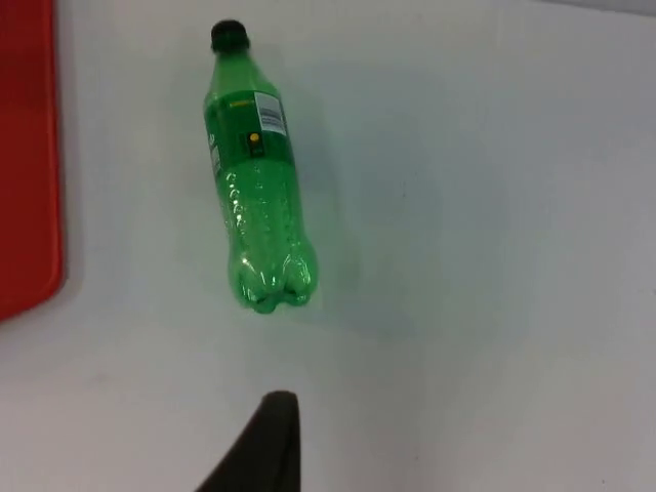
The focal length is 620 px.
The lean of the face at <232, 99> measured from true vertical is 78°.
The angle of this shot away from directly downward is 26°.
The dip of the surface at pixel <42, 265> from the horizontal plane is 8°.
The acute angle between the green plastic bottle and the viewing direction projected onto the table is 13°.
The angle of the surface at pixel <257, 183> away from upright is 77°.
